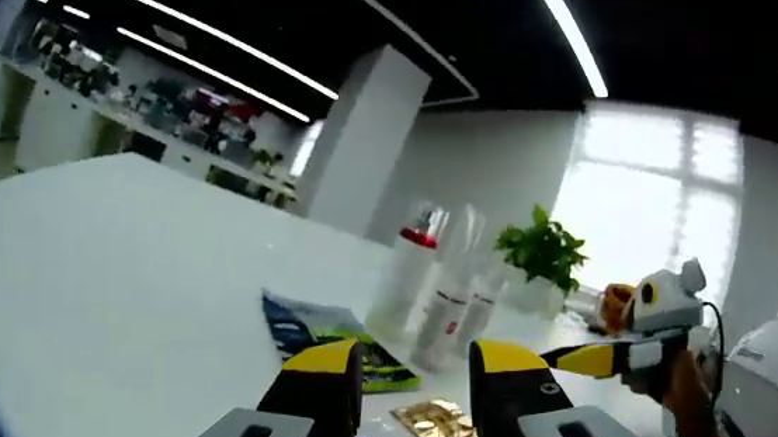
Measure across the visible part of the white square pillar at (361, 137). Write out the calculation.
Actual span ≈ 89.8 cm
Edges: (326, 122), (399, 154)
Apparent span = √((399 − 326)² + (154 − 122)²) = 80 px
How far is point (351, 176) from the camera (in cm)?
298.8
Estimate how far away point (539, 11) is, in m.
1.888
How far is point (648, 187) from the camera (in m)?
1.875
